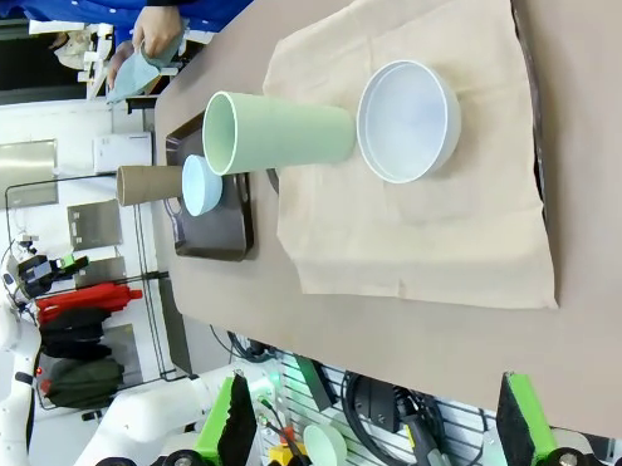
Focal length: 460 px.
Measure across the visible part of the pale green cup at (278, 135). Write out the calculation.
Actual size: about 7.4 cm
Opposite edges: (278, 98), (278, 167)
Size in the image = 167 - 98 = 69 px
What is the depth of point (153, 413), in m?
0.883
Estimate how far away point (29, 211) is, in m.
3.363
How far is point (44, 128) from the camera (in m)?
3.366
